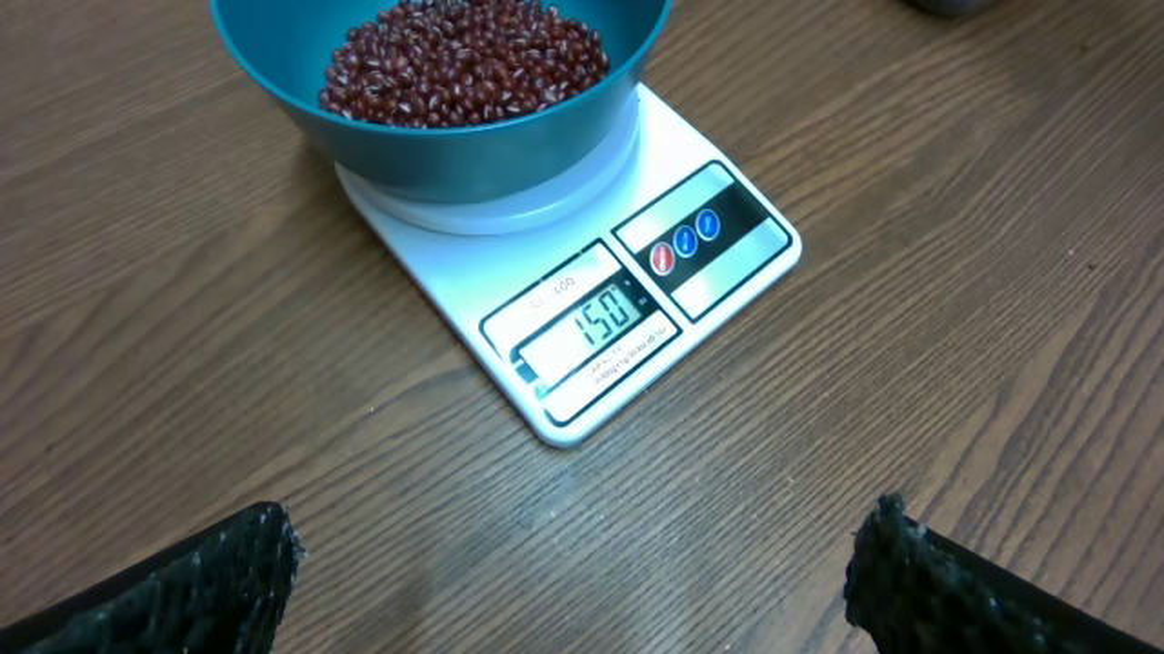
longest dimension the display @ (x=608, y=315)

50 mm

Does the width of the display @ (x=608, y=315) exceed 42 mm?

no

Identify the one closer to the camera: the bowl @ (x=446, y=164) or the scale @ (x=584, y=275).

the bowl

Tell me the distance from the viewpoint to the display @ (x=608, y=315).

249 mm

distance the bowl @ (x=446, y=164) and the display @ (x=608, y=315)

91 mm

